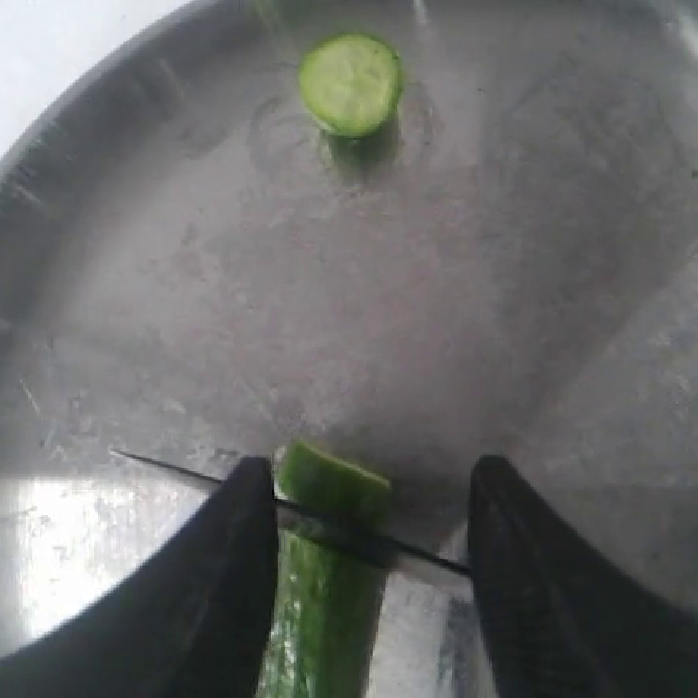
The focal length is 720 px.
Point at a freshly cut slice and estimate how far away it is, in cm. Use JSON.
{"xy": [351, 79], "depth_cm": 16.0}
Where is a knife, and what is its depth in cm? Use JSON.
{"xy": [445, 581], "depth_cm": 15.4}
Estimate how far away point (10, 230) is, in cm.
16.8
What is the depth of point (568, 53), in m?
0.176
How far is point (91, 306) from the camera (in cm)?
16.8
